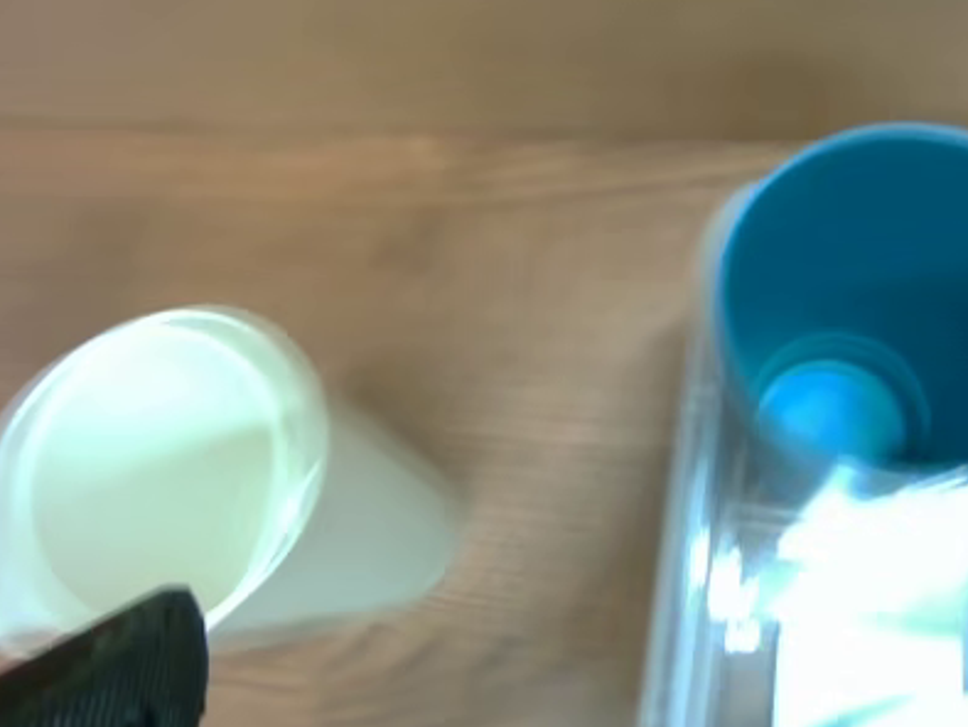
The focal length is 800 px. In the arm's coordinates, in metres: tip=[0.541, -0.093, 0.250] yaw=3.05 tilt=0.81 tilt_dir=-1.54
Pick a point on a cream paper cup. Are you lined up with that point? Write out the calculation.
Cream paper cup: at (146, 472)
Spot straight below the gripper: (675, 637)
Offset right in the image ≈ -0.143 m
Offset up in the image ≈ 0.042 m
Image right, in the arm's axes = (cos(yaw), sin(yaw)) = (cos(3.05), sin(3.05)) = (-0.996, 0.091)
Image up, in the arm's axes = (-sin(yaw), cos(yaw)) = (-0.091, -0.996)
Move = offset right × image right + offset up × image up = -0.143 × (-0.996, 0.091) + 0.042 × (-0.091, -0.996) = (0.139, -0.055) m
New position = tip + move = (0.541, -0.093) + (0.139, -0.055) = (0.680, -0.148) m
Distance to move = √(0.139² + (-0.055)²) = 0.149 m
Lined up (within 0.02 m)? 0.149 ≥ 0.02, so no
